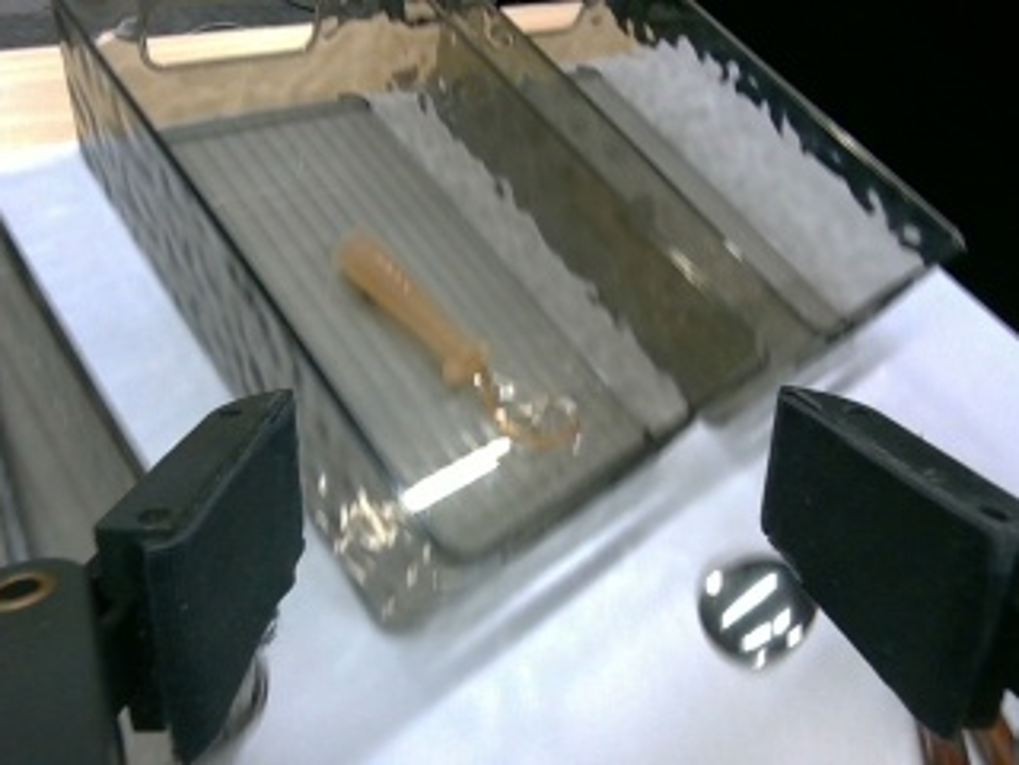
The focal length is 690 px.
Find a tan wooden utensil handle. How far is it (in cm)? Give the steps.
Location: (364, 262)
Edge pixels: (343, 243), (475, 376)
Size in the image = √((475 − 343)² + (376 − 243)²) = 187 px
Physical size ≈ 8.3 cm
Distance = focal length × physical size ÷ size in the image = 690 × 8.3 ÷ 187 = 30.6 cm
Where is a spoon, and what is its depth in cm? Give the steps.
Location: (533, 419)
Edge pixels: (338, 252), (568, 444)
Size in the image = √((568 − 338)² + (444 − 252)²) = 300 px
Physical size ≈ 13.0 cm
Distance = focal length × physical size ÷ size in the image = 690 × 13.0 ÷ 300 = 29.9 cm
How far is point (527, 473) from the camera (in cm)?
28.2
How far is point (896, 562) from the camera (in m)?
0.078
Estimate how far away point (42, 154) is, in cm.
29.6
